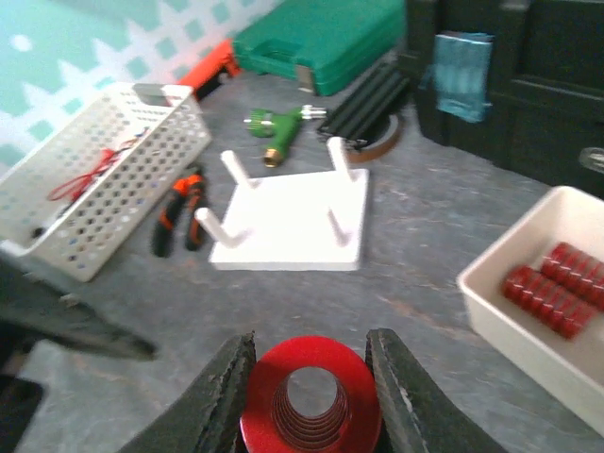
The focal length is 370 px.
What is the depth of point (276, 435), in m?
0.079
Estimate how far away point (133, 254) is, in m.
0.458
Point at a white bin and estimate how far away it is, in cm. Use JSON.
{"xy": [80, 240], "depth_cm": 42.6}
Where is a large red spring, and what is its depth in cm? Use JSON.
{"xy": [538, 294], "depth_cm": 25.1}
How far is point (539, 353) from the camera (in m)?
0.207
